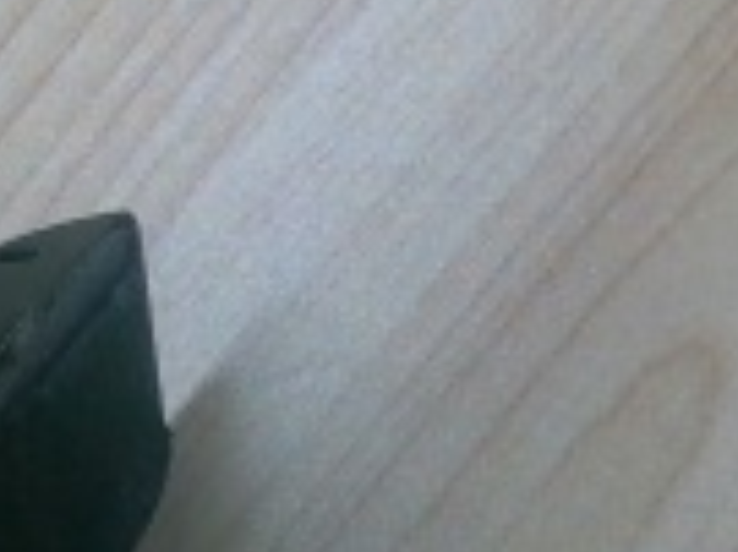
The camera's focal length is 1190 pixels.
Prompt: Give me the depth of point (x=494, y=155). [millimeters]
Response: 114 millimeters

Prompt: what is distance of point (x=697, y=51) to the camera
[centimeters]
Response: 11.7 centimeters

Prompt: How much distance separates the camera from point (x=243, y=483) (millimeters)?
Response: 103 millimeters

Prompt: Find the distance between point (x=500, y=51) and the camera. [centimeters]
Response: 11.9 centimeters

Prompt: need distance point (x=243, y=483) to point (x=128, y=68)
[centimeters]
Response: 4.5 centimeters

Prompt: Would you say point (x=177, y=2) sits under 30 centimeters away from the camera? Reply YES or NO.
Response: YES

